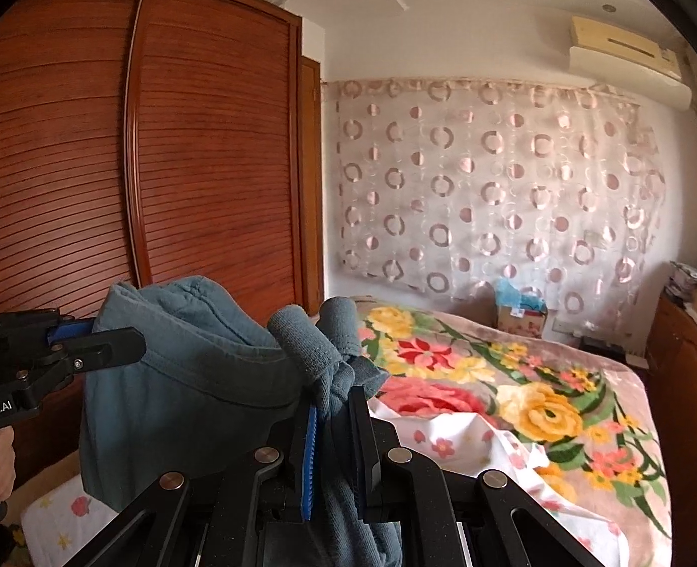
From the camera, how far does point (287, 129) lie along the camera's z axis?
3.735 feet

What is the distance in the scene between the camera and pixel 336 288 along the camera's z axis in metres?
2.407

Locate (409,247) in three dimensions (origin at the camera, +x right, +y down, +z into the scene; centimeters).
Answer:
(39.2, -23.7, 201.4)

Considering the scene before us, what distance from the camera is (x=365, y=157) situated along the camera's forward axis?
6.593ft

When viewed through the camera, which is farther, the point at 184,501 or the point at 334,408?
the point at 334,408

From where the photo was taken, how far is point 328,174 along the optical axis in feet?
7.177

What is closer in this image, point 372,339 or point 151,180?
point 151,180

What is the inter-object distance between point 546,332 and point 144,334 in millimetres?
1952

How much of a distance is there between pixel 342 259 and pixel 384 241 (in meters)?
0.372

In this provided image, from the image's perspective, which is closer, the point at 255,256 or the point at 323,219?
the point at 255,256

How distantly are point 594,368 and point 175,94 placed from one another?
1694 mm

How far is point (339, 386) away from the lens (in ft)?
0.351

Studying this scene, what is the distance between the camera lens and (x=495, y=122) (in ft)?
4.986

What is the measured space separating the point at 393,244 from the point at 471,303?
25.16 inches

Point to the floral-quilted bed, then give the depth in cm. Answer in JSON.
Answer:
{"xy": [510, 392], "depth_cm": 81.5}

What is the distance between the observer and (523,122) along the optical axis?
4.690ft

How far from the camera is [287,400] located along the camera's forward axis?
0.141 m

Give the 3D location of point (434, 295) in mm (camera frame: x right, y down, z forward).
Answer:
(560, 73, 1996)
